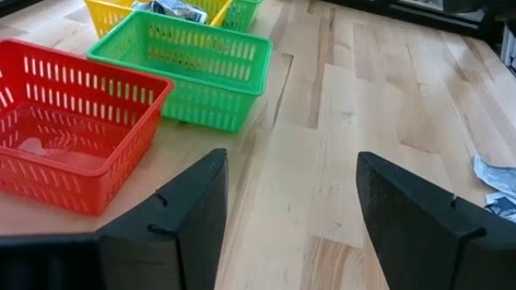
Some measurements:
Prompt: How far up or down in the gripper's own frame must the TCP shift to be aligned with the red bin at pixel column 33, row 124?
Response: Down by 2.8 inches.

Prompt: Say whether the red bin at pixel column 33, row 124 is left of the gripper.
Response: yes

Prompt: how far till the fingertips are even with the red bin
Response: About 7.6 inches.

